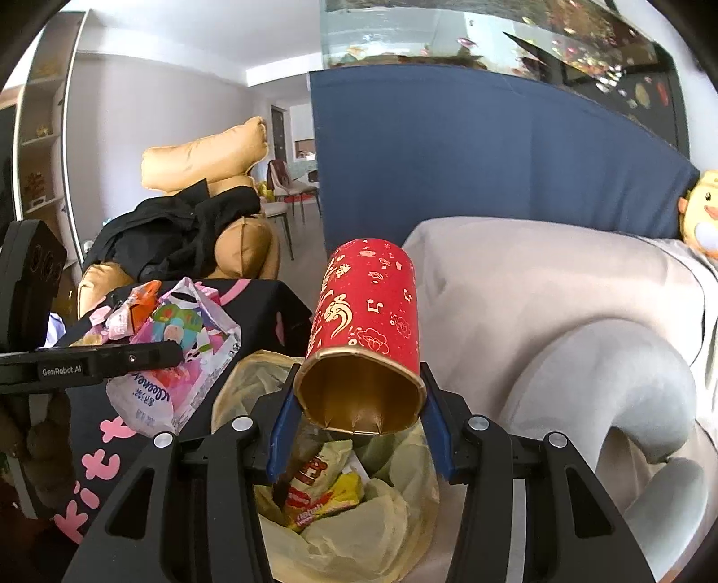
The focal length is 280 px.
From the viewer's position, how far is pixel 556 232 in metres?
0.283

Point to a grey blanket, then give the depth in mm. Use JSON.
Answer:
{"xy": [561, 314], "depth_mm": 205}

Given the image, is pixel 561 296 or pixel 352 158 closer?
pixel 561 296

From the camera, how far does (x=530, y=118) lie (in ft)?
1.051

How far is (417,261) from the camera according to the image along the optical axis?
416 mm

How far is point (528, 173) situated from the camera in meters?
0.368

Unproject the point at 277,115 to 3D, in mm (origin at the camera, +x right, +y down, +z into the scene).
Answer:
(-1720, -3899, 4674)

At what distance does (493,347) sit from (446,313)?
0.171ft

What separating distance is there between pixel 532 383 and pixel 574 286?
0.101 m

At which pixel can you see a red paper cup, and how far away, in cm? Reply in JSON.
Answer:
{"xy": [368, 323], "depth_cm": 9.1}

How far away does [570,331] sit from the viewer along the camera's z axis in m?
0.198

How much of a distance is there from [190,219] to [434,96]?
784 mm

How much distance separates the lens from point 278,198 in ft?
11.345

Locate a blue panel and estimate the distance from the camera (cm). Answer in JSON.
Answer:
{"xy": [471, 157], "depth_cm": 37.4}

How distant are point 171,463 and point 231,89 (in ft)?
15.642

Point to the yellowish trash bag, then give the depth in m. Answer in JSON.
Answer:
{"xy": [359, 538], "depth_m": 0.151}

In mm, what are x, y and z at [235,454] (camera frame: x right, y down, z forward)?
(-33, 41, 61)

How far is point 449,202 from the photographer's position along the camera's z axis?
415 mm

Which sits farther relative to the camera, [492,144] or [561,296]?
[492,144]

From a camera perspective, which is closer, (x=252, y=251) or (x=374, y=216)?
(x=374, y=216)

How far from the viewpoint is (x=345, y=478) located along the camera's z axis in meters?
0.273
